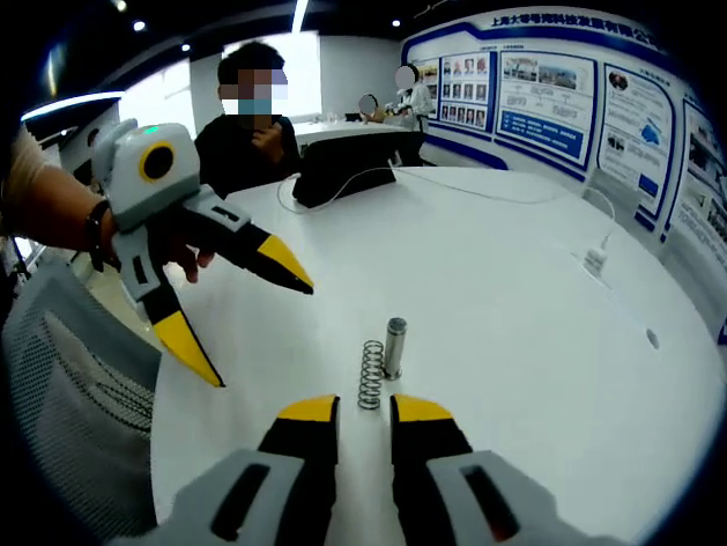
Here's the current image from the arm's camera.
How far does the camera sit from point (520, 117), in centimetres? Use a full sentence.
Point (520, 117) appears at a camera distance of 167 centimetres.
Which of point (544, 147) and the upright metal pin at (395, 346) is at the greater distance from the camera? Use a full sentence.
Of point (544, 147) and the upright metal pin at (395, 346), the one farther from the camera is point (544, 147).
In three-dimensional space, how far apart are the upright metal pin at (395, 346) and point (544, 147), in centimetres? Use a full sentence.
The 3D distance between the upright metal pin at (395, 346) and point (544, 147) comes to 248 centimetres.
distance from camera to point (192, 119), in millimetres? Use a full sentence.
Point (192, 119) is at a depth of 2762 millimetres.
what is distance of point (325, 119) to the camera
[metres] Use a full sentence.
Point (325, 119) has a depth from the camera of 3.37 metres.
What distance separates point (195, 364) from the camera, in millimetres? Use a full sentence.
Point (195, 364) appears at a camera distance of 93 millimetres.
